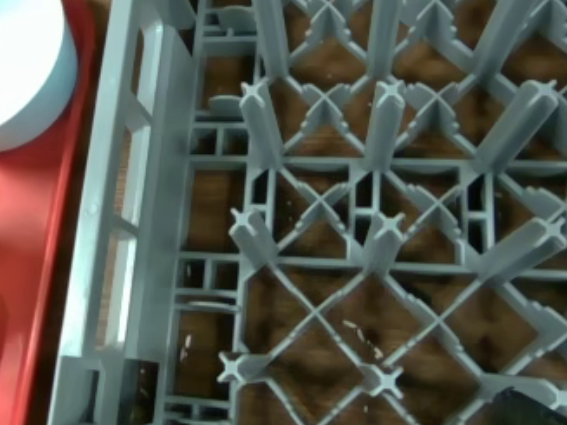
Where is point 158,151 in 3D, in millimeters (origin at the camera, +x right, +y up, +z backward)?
(-59, 29, -262)

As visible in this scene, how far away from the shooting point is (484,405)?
10.41 inches

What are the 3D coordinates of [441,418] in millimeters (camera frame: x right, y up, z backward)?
(71, -95, -267)

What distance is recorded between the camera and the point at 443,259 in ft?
0.921

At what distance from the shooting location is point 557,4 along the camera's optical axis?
0.289 metres

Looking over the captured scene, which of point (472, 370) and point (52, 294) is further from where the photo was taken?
point (52, 294)

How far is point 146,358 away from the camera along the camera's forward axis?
0.250 metres

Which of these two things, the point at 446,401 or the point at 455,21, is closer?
the point at 446,401

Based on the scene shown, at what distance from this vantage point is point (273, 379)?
27.3 centimetres

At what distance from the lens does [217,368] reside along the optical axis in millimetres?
280

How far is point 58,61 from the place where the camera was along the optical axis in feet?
0.954

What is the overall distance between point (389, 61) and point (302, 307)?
0.428ft

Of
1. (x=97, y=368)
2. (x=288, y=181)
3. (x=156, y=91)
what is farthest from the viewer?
(x=288, y=181)

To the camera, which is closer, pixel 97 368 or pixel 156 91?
pixel 97 368

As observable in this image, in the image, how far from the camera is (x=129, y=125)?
9.62 inches

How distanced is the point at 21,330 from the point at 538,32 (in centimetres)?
31.9

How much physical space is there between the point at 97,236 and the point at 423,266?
0.152 m

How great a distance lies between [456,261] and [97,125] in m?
0.176

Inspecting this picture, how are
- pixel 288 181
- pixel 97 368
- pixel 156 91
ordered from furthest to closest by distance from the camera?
pixel 288 181
pixel 156 91
pixel 97 368

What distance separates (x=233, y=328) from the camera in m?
0.283

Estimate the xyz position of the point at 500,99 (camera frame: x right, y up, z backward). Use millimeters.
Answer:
(111, 58, -304)

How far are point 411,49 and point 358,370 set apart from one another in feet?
0.568

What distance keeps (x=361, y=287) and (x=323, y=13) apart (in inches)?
5.60
